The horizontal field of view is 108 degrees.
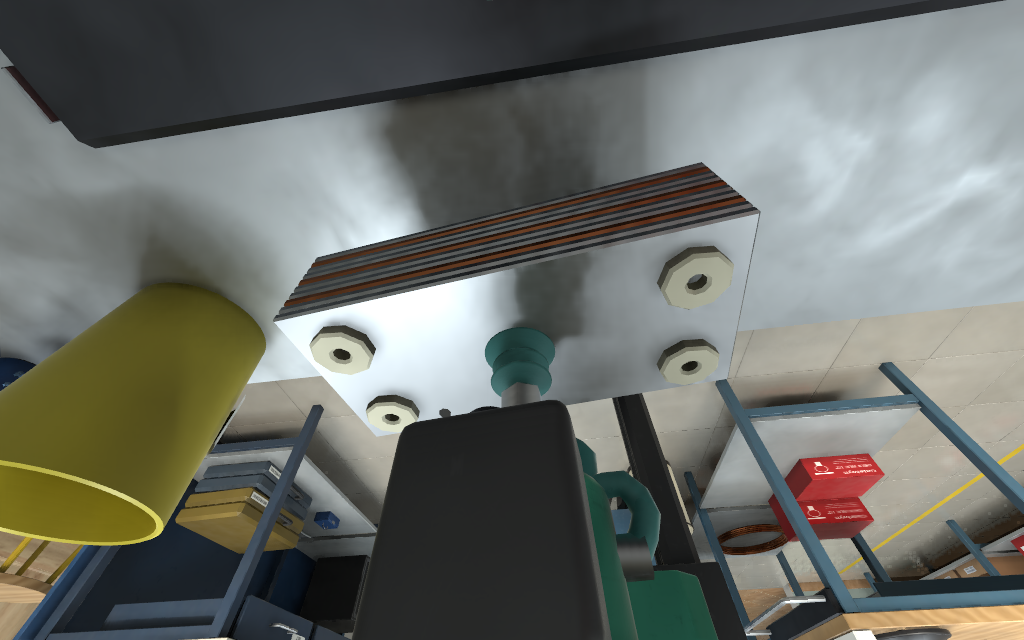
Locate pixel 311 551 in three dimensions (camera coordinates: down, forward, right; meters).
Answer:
(1.489, 2.410, -1.290)

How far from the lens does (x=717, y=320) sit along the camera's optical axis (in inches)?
4.94

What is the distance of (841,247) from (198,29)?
33.2cm

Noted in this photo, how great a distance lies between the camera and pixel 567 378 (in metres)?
0.144

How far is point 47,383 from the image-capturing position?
169 mm

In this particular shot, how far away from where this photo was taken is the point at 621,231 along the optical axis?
109 mm

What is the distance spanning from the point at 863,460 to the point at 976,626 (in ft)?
2.516

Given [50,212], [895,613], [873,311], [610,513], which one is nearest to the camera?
[610,513]

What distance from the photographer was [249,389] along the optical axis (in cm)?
167.5

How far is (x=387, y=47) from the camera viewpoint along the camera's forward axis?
142mm

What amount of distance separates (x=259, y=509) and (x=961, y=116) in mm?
2094

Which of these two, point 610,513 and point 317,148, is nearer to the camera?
point 610,513

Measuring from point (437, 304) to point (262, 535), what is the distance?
5.491 ft

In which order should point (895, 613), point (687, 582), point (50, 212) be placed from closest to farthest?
point (50, 212)
point (687, 582)
point (895, 613)

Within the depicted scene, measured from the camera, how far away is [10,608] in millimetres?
2337

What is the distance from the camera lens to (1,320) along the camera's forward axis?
25.2 centimetres

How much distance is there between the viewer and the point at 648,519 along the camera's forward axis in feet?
0.269

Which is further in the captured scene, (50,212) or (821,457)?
(821,457)

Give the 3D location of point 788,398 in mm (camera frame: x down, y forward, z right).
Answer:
(375, 1788, 1319)

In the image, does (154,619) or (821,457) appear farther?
(821,457)

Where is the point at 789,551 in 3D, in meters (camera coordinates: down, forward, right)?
(1.996, 3.230, 2.392)

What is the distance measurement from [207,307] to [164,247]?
4.0cm

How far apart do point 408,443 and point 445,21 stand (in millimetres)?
149
